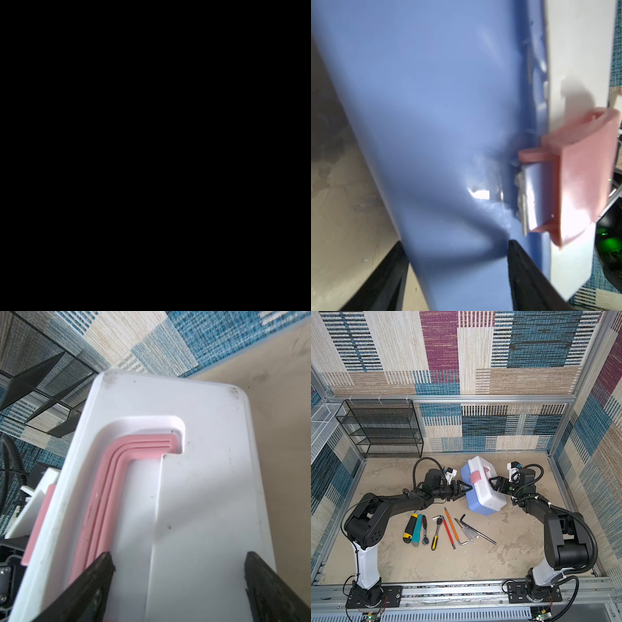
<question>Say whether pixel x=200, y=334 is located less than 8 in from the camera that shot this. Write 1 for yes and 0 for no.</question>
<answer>0</answer>
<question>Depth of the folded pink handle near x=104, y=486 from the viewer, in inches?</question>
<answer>Approximately 4.8 in.</answer>
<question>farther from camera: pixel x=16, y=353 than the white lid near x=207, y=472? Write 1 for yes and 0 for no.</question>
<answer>1</answer>
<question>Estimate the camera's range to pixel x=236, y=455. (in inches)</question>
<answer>Its depth is about 4.3 in.</answer>
